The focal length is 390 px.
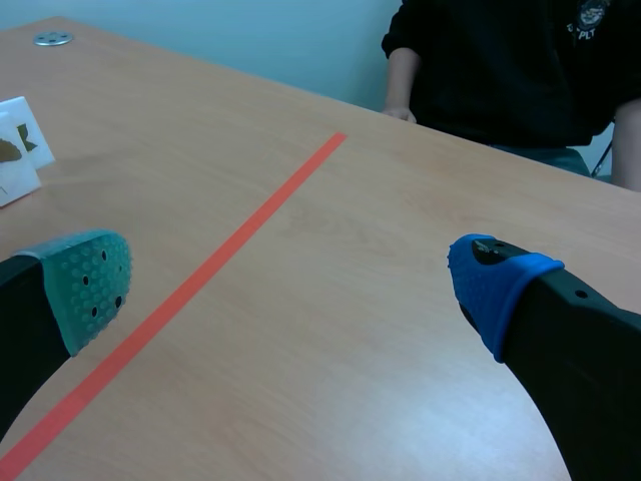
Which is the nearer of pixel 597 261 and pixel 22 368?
pixel 22 368

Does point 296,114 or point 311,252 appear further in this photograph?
point 296,114

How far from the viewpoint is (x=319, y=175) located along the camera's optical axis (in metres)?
0.53

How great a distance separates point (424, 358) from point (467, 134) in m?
0.59

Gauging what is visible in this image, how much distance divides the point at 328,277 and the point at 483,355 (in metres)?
0.17

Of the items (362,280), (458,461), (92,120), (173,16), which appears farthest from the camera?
(173,16)

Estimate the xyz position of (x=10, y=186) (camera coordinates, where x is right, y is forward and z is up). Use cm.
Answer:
(-37.4, 45.7, 6.1)

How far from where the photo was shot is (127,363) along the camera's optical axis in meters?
0.34

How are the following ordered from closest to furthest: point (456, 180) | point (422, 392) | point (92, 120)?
point (422, 392) < point (456, 180) < point (92, 120)

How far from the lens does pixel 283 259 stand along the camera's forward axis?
0.43 metres

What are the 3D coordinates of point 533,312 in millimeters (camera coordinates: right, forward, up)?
(46, 87, -16)

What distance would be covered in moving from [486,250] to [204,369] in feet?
0.99

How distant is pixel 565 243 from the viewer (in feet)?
1.54

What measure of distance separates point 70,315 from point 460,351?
0.34 meters

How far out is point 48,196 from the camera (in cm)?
48.1

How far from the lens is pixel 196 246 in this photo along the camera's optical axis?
437 millimetres

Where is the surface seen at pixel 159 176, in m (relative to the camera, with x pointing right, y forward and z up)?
(-0.221, 0.518, 0.082)

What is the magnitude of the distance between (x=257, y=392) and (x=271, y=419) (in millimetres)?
26

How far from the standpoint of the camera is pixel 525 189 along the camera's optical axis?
538 millimetres

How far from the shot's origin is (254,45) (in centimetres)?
102.9

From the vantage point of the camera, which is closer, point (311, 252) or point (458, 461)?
point (458, 461)

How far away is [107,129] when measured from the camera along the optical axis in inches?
23.19

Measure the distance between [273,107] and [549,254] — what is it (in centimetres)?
46.6
